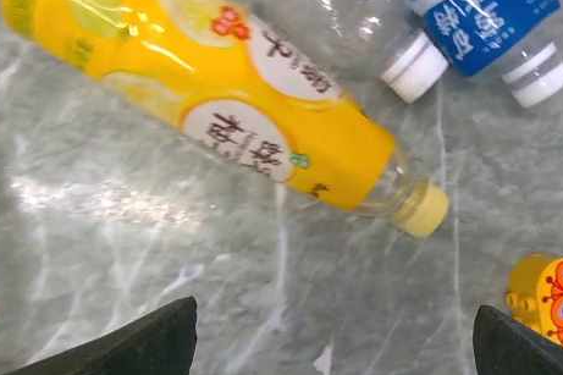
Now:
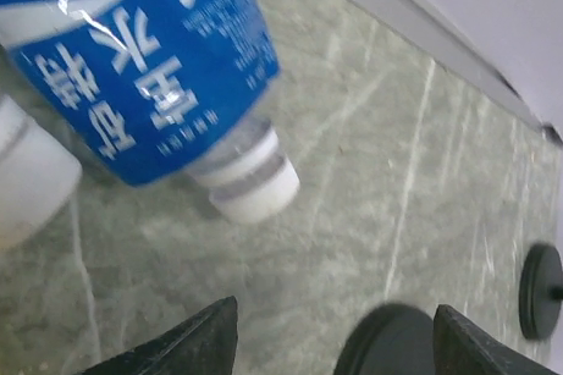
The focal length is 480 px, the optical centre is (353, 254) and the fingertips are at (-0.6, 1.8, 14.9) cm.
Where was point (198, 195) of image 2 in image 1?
[506, 99]
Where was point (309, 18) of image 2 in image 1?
out of view
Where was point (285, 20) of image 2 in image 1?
out of view
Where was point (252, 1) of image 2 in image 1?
out of view
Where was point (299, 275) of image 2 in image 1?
out of view
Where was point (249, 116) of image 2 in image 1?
[535, 31]
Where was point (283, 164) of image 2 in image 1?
[558, 64]
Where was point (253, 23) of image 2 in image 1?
out of view
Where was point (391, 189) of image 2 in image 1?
out of view
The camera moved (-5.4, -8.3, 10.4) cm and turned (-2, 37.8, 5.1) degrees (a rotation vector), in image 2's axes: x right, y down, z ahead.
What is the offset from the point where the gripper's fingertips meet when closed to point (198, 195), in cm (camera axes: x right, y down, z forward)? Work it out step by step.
In image 1: (506, 99)
Lens distortion: small
Without the rotation = (506, 99) rotated by (2, -37.8, -5.1) degrees = (161, 77)
Shift in y = 77 - 195 = -118 px
Pixels from centre = 77 - 254 = -177 px
Depth = (focal length × move down - pixels from centre × move ahead) / shift = (480 × (-8.3) - (-177) × 10.4) / (-118) = (-3984 - (-1840.8)) / (-118) = -2143.2 / (-118) = 18.2 cm
Right of the camera = (x - centre x) × depth / focal length = (198 - 353) × 18.2 / 480 = -5.9 cm
Down from the camera = (y - centre y) × depth / focal length = (195 - 254) × 18.2 / 480 = -2.2 cm
From the fingertips = (right, down, depth) - fingertips = (-5.9, -2.2, 18.2) - (-0.6, 1.8, 14.9) = (-5.3, -4.0, 3.3) cm
Would closing now pinch that exact spot? no
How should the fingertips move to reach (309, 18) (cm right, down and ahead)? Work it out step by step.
In image 1: out of view, so can't triangulate
Estimated depth ≈ 22.9 cm
Right of the camera = (x - centre x) × depth / focal length = (309 - 353) × 22.9 / 480 = -2.1 cm
Down from the camera = (y - centre y) × depth / focal length = (18 - 254) × 22.9 / 480 = -11.3 cm
From the fingertips = (right, down, depth) - fingertips = (-2.1, -11.3, 22.9) - (-0.6, 1.8, 14.9) = (-1.5, -13.1, 8.0) cm
Would closing now pinch that exact spot? no
